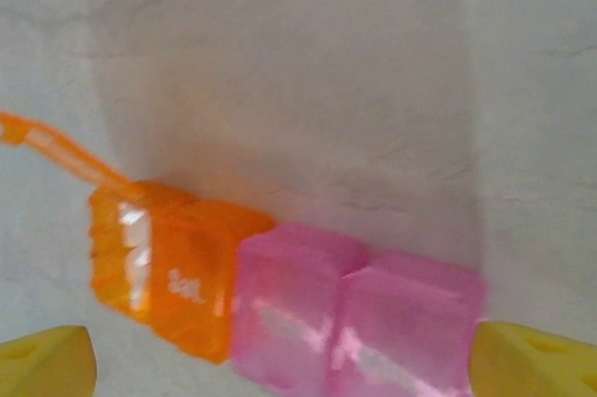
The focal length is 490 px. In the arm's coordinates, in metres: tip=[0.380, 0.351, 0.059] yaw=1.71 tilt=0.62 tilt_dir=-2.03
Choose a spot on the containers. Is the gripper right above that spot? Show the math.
Containers: at (277, 302)
Going straight down, the gripper lands at: (321, 314)
Error right in the image ≈ -0.012 m
Error up in the image ≈ 0.001 m
Image right, in the arm's axes = (cos(yaw), sin(yaw)) = (cos(1.71), sin(1.71)) = (-0.139, 0.990)
Image up, in the arm's axes = (-sin(yaw), cos(yaw)) = (-0.990, -0.139)
Move = error right × image right + error up × image up = -0.012 × (-0.139, 0.990) + 0.001 × (-0.990, -0.139) = (0.001, -0.012) m
Goal = tip + move = (0.380, 0.351) + (0.001, -0.012) = (0.381, 0.339) m
Length of the move = √(0.001² + (-0.012)²) = 0.012 m
Lined up (within 0.02 m)? 0.012 < 0.02, so yes
